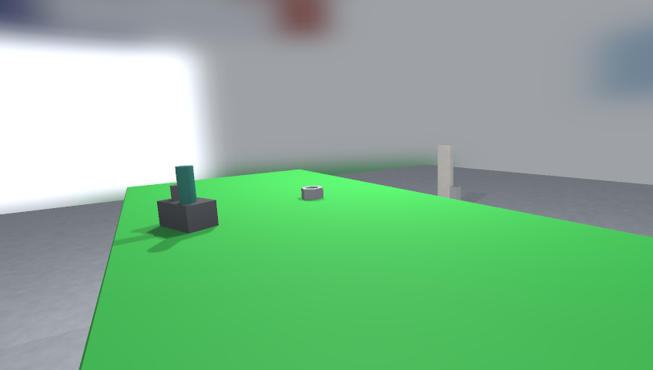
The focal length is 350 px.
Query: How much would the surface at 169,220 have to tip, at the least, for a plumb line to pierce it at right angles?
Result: 90 deg
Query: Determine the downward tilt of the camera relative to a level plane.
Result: 9 deg
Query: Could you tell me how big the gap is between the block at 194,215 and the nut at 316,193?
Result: 19.9 centimetres
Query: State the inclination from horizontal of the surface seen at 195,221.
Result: 90 deg
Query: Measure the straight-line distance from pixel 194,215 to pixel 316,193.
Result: 24.7 centimetres
